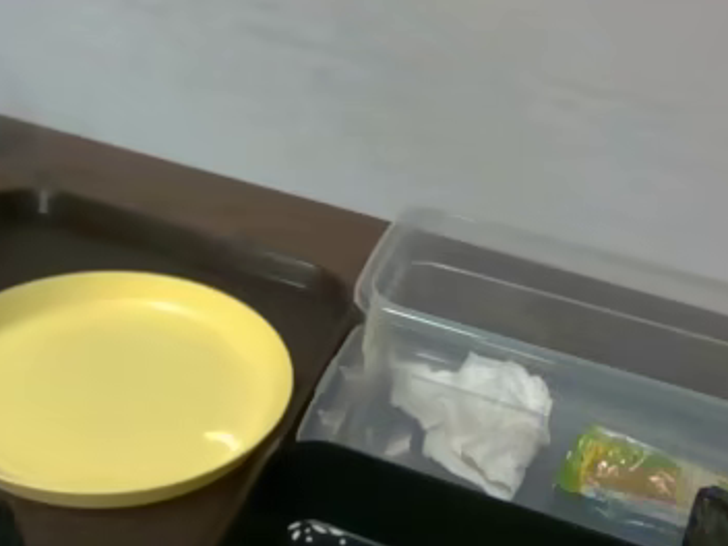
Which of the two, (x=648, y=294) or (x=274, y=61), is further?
(x=274, y=61)

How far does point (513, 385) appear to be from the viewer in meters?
0.38

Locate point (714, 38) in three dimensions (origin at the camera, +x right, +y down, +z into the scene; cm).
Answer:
(26.0, -17.4, 51.5)

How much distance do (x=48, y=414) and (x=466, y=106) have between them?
1.348 ft

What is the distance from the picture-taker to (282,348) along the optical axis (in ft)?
1.26

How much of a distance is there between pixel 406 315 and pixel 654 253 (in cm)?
33.8

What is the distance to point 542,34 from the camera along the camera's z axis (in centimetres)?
54.4

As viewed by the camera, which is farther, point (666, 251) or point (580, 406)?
point (666, 251)

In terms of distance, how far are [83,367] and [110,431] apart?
55mm

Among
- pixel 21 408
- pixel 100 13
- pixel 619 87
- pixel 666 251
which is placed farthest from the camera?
pixel 100 13

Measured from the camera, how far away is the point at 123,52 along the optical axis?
643mm

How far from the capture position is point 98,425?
0.33 meters

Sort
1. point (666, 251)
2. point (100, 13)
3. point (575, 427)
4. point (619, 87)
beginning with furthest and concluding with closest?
point (100, 13) → point (666, 251) → point (619, 87) → point (575, 427)

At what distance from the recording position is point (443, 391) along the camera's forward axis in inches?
14.45

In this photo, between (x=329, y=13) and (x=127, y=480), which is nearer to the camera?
(x=127, y=480)

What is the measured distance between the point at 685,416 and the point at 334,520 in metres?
0.24

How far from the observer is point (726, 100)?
528 millimetres

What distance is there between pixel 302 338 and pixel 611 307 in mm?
188

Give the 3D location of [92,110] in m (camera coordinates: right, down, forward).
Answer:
(-0.275, -0.164, 0.676)

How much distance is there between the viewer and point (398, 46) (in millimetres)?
576

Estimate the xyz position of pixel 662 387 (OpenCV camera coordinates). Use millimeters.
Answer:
(179, 69, 405)

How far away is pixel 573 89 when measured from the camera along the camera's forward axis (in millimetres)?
554

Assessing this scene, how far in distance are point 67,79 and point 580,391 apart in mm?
568
